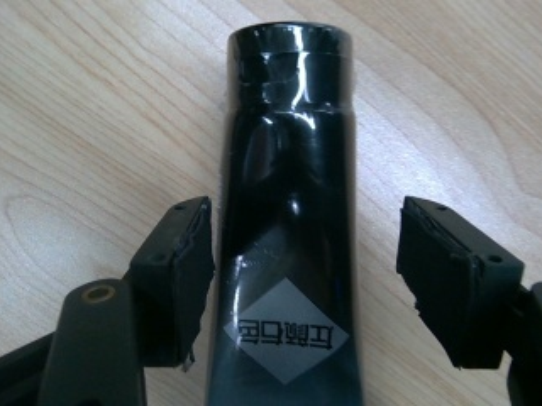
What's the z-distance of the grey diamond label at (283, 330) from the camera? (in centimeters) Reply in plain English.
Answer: In camera coordinates, the grey diamond label at (283, 330) has a depth of 11 centimeters.
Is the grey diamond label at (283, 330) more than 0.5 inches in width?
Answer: Yes.
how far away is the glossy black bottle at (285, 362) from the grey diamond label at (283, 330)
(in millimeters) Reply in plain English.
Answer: Between the grey diamond label at (283, 330) and the glossy black bottle at (285, 362), the distance is 10 millimeters.
